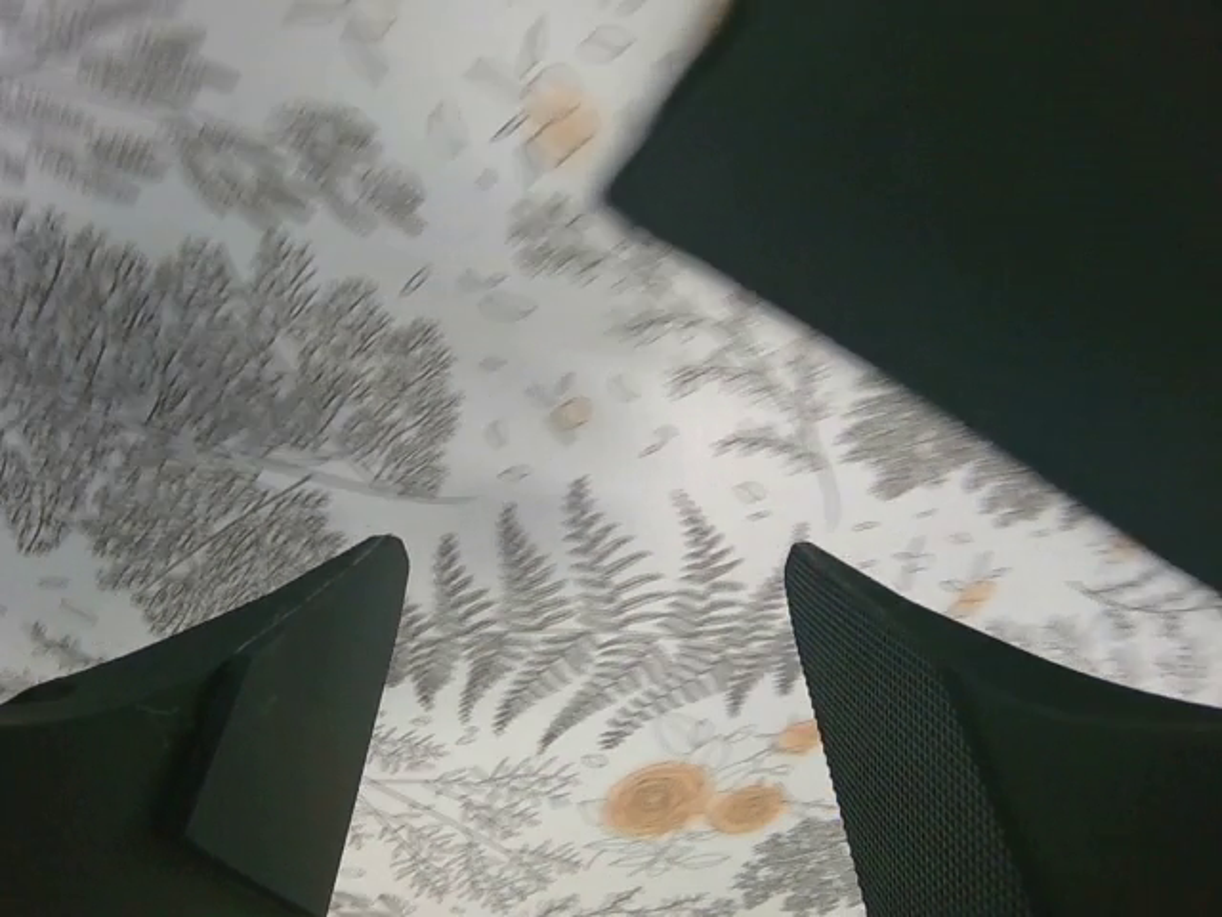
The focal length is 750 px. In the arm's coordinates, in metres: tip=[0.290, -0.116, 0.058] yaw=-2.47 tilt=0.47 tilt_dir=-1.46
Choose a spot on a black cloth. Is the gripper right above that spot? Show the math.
Black cloth: at (974, 186)
Spot straight below the gripper: (542, 454)
Offset right in the image ≈ 0.108 m
Offset up in the image ≈ 0.061 m
Image right, in the arm's axes = (cos(yaw), sin(yaw)) = (cos(-2.47), sin(-2.47)) = (-0.783, -0.622)
Image up, in the arm's axes = (-sin(yaw), cos(yaw)) = (0.622, -0.783)
Move = offset right × image right + offset up × image up = 0.108 × (-0.783, -0.622) + 0.061 × (0.622, -0.783) = (-0.047, -0.115) m
New position = tip + move = (0.290, -0.116) + (-0.047, -0.115) = (0.243, -0.231) m
Length of the move = √((-0.047)² + (-0.115)²) = 0.124 m
Lined up (within 0.02 m)? 0.124 ≥ 0.02, so no
